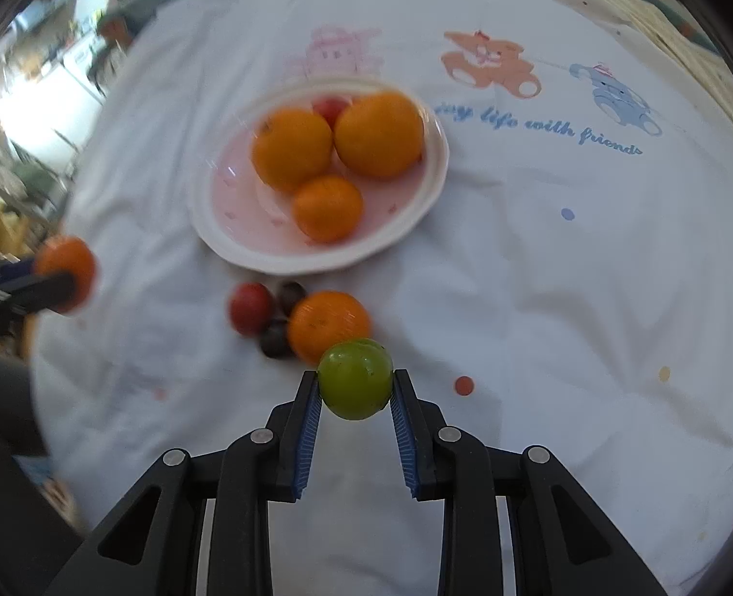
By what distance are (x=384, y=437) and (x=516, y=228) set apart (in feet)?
0.485

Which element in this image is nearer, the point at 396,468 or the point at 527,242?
the point at 396,468

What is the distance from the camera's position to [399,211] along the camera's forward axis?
187mm

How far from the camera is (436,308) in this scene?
0.167 metres

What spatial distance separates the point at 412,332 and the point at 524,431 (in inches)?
3.34

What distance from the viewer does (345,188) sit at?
178 millimetres

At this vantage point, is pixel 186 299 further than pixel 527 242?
Yes

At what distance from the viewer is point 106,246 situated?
0.208m

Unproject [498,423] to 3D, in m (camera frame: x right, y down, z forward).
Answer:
(0.070, 0.065, 0.136)

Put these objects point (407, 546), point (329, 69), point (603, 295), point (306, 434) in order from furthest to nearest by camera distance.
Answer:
point (329, 69) → point (603, 295) → point (407, 546) → point (306, 434)

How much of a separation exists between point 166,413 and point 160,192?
0.645ft

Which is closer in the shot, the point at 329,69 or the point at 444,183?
the point at 444,183

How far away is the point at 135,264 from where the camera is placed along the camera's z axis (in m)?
0.200

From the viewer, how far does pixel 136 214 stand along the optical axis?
0.707ft

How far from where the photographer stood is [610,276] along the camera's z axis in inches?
5.82

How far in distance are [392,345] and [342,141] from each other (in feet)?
0.441

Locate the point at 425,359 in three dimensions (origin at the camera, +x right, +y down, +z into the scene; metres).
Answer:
(0.032, 0.033, 0.156)

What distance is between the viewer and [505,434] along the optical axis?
5.25 inches

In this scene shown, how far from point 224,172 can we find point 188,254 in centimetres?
7.8

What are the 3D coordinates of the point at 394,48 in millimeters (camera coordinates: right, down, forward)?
(33, -273, 240)

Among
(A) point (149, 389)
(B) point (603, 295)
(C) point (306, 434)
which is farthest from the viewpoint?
(A) point (149, 389)

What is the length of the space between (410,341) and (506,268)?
7.4cm

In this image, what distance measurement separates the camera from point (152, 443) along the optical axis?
152 millimetres
